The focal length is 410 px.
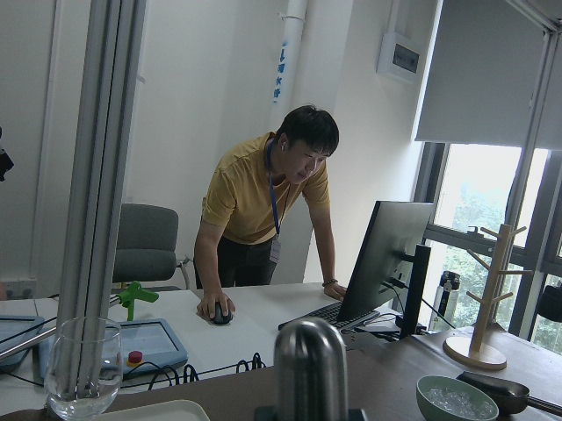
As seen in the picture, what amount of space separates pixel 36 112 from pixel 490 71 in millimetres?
2486

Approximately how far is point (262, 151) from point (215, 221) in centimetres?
29.5

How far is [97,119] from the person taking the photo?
526mm

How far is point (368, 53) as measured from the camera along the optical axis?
7.676ft

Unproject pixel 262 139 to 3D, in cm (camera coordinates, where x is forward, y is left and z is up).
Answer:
(147.3, 6.6, 26.4)

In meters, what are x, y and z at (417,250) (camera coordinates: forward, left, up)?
(1.148, -0.382, -0.105)

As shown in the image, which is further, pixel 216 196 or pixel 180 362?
pixel 216 196

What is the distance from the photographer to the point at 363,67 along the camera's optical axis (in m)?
2.34

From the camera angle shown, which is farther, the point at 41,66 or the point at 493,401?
the point at 41,66

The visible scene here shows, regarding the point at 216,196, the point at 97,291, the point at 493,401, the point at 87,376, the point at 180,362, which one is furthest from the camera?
the point at 216,196

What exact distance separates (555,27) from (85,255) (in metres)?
1.28

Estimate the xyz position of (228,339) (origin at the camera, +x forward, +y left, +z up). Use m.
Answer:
(1.112, 0.143, -0.346)

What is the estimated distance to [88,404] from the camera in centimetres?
42.2

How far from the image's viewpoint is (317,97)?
238.0cm

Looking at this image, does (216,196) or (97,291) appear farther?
(216,196)

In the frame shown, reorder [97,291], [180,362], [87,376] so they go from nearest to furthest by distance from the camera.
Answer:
1. [87,376]
2. [97,291]
3. [180,362]

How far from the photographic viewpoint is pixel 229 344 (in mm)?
1090

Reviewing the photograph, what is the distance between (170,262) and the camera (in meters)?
2.37

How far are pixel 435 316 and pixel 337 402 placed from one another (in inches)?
53.27

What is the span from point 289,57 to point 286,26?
178mm

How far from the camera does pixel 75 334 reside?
0.44 metres

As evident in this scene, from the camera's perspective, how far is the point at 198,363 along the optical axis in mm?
963

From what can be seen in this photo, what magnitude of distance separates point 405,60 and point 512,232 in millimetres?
1748
